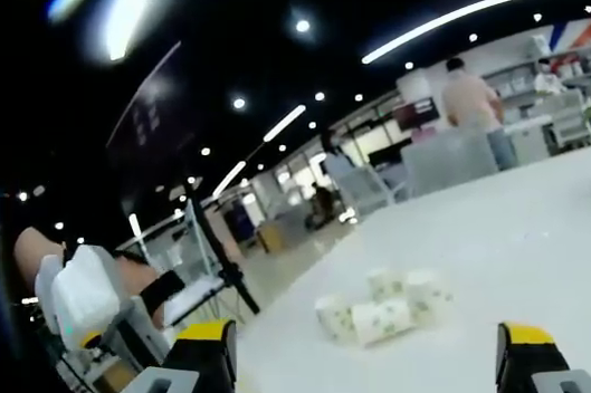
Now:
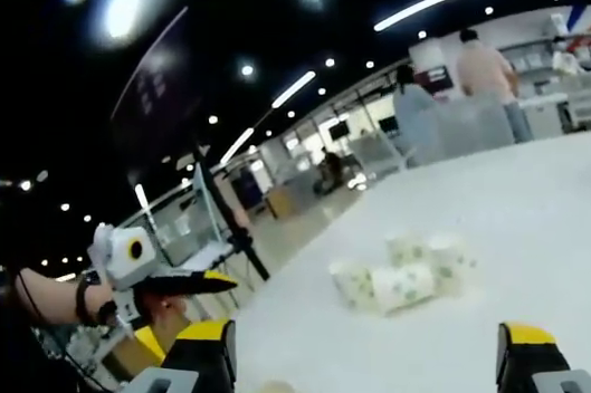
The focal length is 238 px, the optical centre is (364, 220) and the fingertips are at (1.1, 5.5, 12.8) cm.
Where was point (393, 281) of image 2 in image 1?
[372, 315]
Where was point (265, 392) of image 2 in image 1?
out of view
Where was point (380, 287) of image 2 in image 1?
[359, 322]
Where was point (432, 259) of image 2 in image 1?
[409, 294]
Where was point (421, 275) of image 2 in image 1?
[399, 309]
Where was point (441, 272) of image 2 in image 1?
[418, 306]
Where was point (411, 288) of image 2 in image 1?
[390, 322]
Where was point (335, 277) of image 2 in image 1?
[320, 312]
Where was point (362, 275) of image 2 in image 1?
[344, 310]
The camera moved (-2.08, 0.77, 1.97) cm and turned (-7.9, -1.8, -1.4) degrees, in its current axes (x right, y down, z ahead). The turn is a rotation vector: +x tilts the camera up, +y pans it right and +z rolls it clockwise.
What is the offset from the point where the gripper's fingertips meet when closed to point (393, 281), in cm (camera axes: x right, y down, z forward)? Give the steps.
In image 1: (372, 315)
Lens distortion: small
Without the rotation = (372, 315) rotated by (7.9, 1.8, 1.4) degrees = (377, 279)
Shift in x = 377 - 393 = -16 px
Pixels from centre = 377 - 364 = 13 px
Depth = (focal length × move right - pixels from centre × move ahead) / shift = (238 × (-2.08) - 13 × 1.97) / (-16) = (-495.04 - 25.61) / (-16) = -520.65 / (-16) = 32.5 cm
Right of the camera ≈ 4.1 cm
Down from the camera ≈ 8.5 cm
From the fingertips = (right, down, depth) - fingertips = (4.1, 8.5, 32.5) - (1.1, 5.5, 12.8) = (3.0, 3.0, 19.7) cm
If I closed now, would that point be between the fingertips? no
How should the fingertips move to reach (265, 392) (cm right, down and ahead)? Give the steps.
In image 1: out of view, so can't triangulate
Estimated depth ≈ 16.5 cm
Right of the camera ≈ -9.3 cm
Down from the camera ≈ 16.1 cm
From the fingertips = (right, down, depth) - fingertips = (-9.3, 16.1, 16.5) - (1.1, 5.5, 12.8) = (-10.4, 10.6, 3.7) cm
If I closed now, would that point be between the fingertips? no
